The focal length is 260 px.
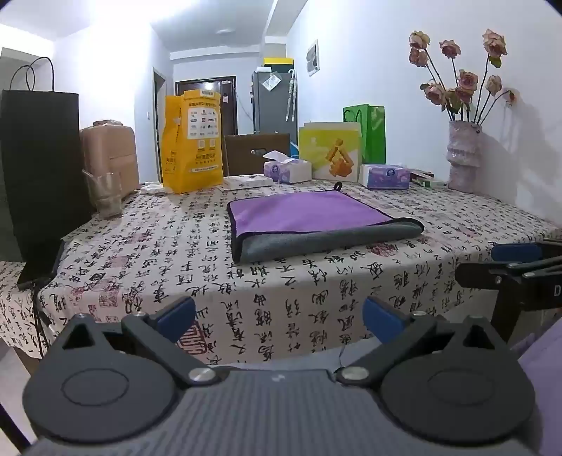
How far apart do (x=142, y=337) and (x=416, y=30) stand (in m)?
1.423

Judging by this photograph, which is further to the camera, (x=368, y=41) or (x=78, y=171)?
(x=368, y=41)

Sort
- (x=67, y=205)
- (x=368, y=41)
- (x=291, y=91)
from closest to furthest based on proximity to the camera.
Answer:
(x=67, y=205)
(x=368, y=41)
(x=291, y=91)

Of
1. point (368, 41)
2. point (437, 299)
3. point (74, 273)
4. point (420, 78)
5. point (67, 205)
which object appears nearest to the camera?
point (74, 273)

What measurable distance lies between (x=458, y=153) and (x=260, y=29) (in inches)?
158.44

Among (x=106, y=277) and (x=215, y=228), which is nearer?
(x=106, y=277)

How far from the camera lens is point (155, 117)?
3367mm

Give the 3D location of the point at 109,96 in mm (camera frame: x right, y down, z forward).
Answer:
(-1977, -1598, 2266)

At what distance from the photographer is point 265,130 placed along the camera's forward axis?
10.812ft

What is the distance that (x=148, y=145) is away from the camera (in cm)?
307.9

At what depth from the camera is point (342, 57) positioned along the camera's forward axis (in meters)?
1.645

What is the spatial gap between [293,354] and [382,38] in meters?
1.612

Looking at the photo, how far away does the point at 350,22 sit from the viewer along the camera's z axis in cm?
138.1

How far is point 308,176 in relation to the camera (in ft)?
2.747

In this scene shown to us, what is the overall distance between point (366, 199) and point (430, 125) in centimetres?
70.3

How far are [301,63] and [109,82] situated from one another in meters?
2.326

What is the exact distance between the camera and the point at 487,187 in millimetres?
678

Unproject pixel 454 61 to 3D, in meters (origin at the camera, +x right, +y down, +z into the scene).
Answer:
(0.661, -0.652, 0.659)

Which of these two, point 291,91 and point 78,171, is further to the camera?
point 291,91

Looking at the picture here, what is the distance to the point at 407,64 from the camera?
98.2 cm

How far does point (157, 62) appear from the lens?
10.125ft

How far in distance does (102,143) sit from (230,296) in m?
0.571

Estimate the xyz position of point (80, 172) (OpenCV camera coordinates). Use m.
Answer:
(-0.470, -0.146, 0.477)
